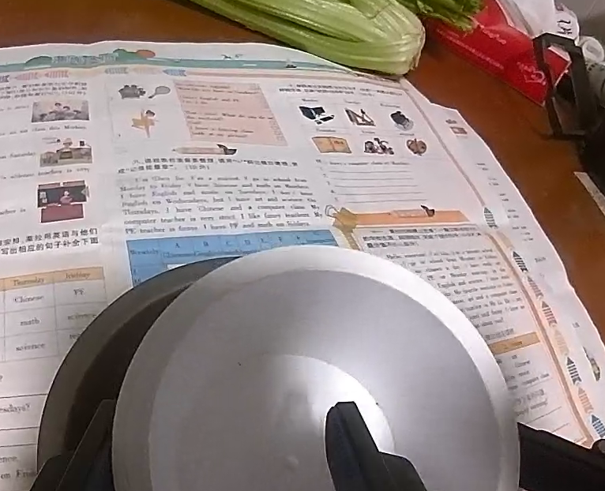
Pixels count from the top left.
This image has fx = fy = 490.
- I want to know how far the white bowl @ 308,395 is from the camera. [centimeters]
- Roughly 14.5 centimeters from the viewpoint.
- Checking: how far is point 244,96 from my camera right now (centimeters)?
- 31.7 centimeters or so.
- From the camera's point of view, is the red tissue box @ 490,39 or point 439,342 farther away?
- The red tissue box @ 490,39 is further away.
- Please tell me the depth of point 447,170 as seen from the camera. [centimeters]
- Its depth is about 33.8 centimeters.
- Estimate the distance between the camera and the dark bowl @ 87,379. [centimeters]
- That's 12.9 centimeters.
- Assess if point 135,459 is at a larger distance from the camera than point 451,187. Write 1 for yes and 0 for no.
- 0
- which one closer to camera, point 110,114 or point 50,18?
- Point 110,114, by the look of it.
